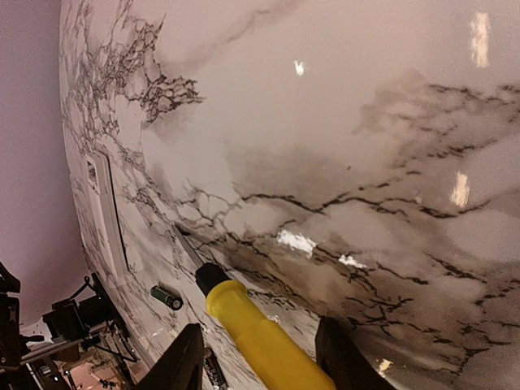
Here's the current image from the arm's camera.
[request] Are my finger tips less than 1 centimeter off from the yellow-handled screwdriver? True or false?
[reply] False
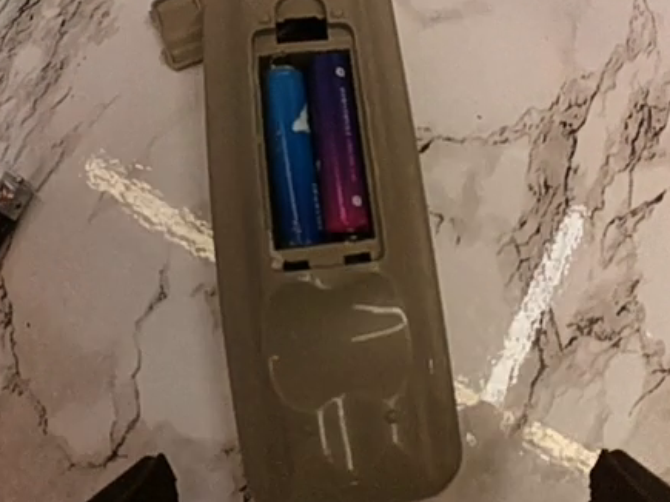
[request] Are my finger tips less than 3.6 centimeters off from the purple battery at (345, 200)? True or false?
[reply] False
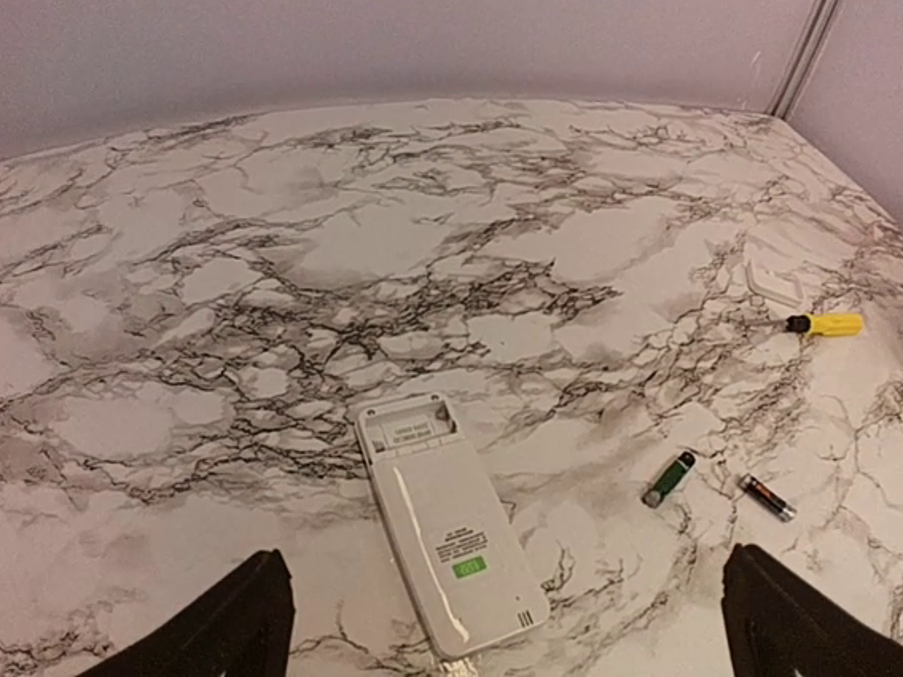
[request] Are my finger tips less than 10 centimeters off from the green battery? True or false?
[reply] False
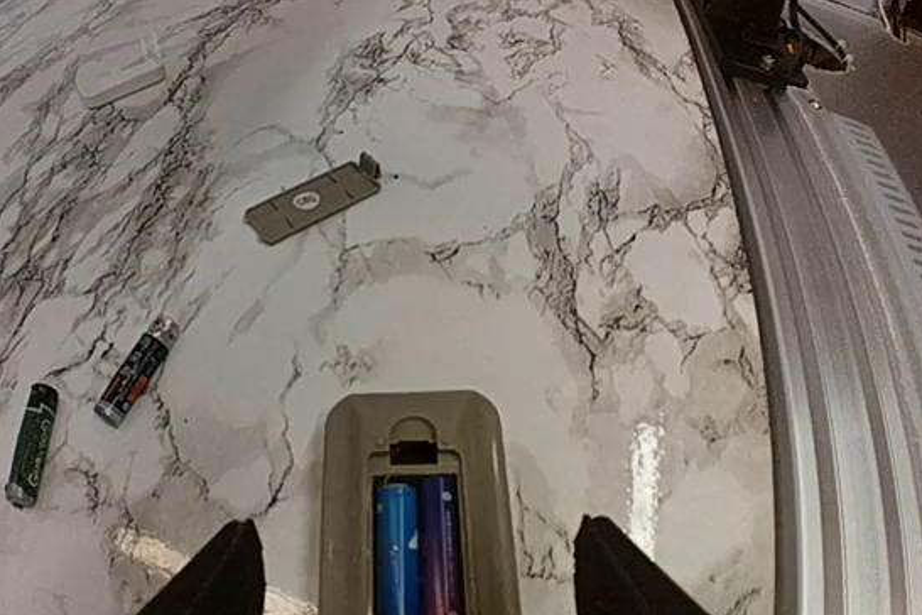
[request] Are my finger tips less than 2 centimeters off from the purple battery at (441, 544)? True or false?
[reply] False
